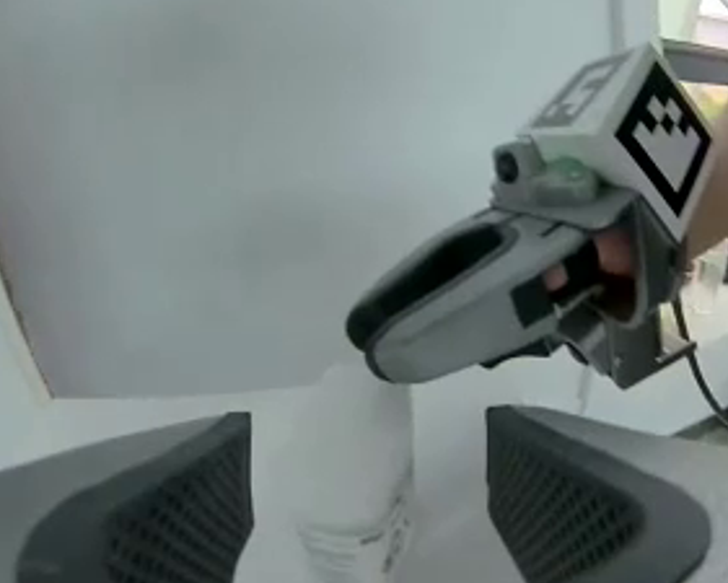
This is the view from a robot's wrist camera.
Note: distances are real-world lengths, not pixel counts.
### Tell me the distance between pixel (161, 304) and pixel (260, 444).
42.0 cm

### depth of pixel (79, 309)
57.0 cm

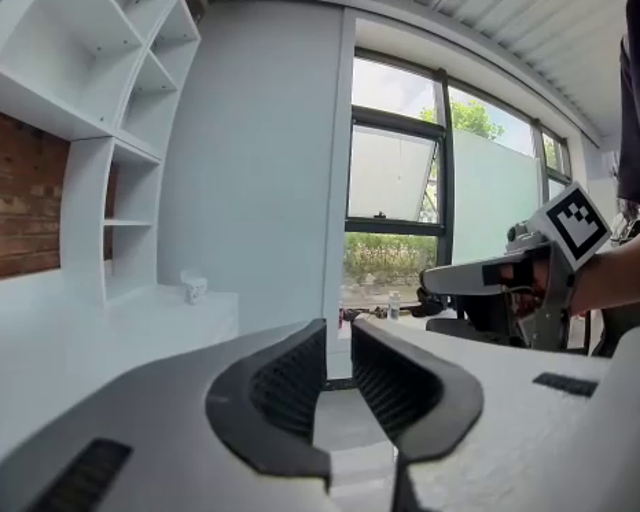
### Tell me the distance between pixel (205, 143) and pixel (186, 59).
45.8 cm

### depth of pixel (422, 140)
145.8 cm

